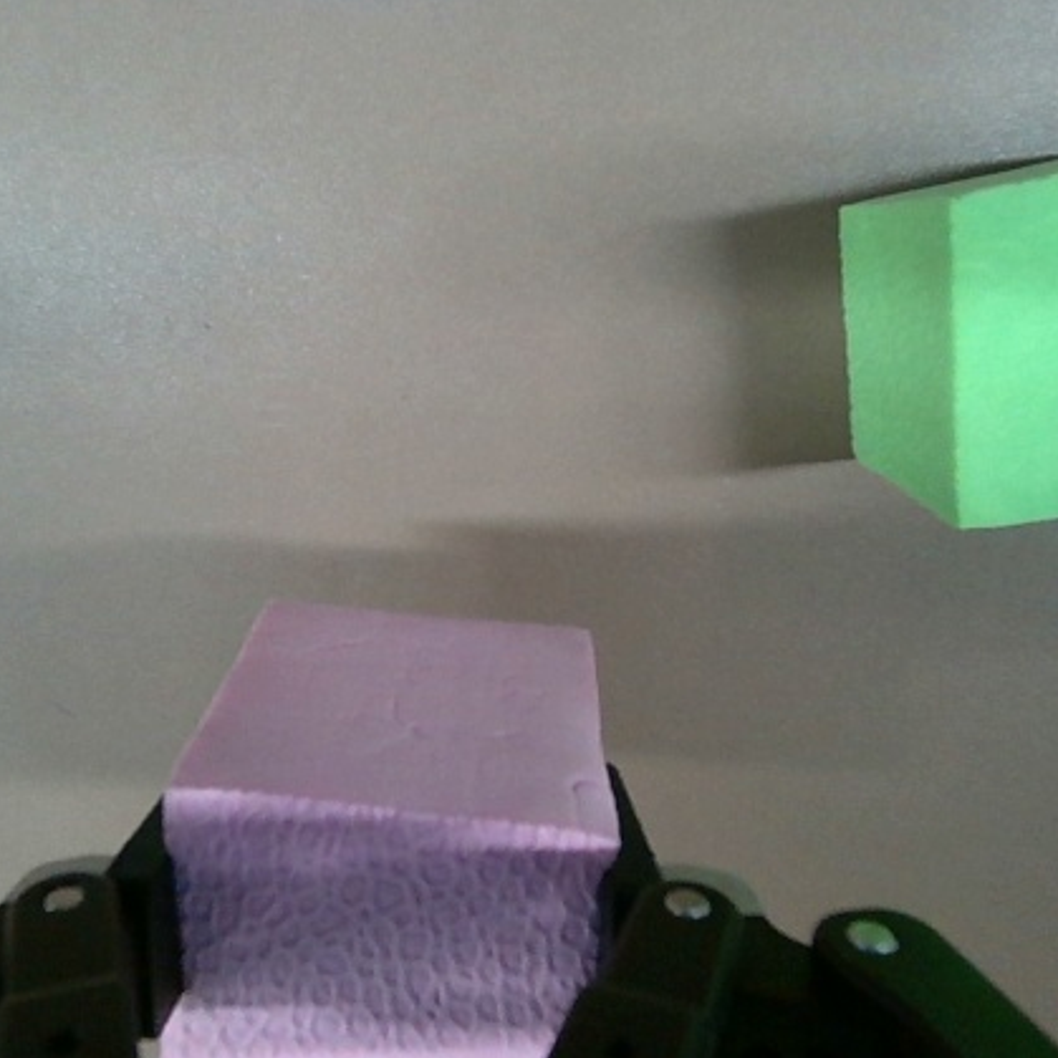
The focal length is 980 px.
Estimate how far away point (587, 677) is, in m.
0.161
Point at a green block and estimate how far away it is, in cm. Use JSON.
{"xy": [1056, 316], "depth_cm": 16.4}
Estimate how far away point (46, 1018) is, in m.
0.086
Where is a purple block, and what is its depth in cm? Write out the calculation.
Pixel: (390, 811)
Edge pixels: (167, 833), (617, 833)
Apparent size = 617 - 167 = 450 px
Real size ≈ 5.8 cm
Distance = focal length * real size / apparent size = 980 * 5.8 / 450 = 12.6 cm
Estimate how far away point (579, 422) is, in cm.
23.3
